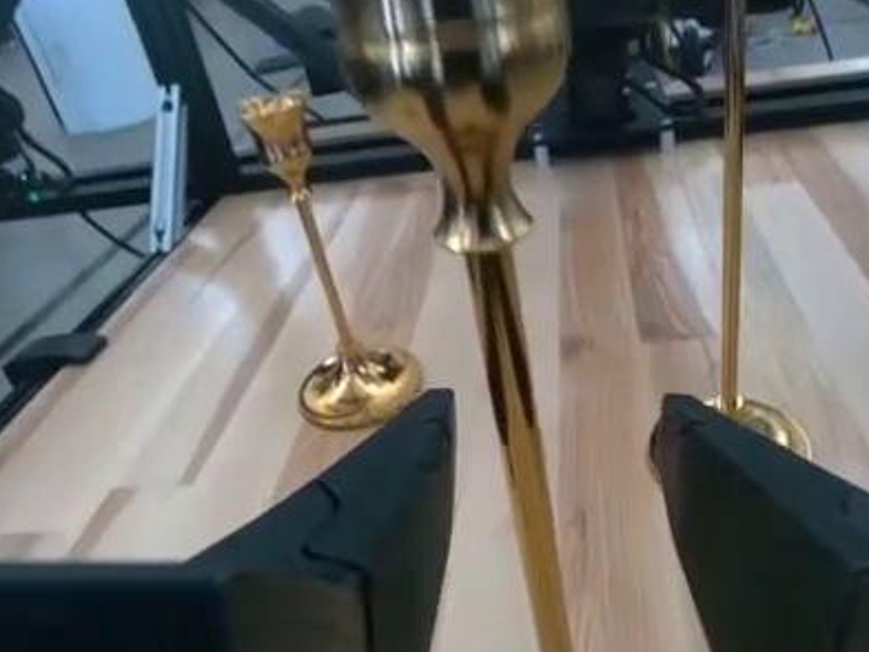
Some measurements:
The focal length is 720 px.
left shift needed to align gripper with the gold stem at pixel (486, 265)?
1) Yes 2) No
1) Yes
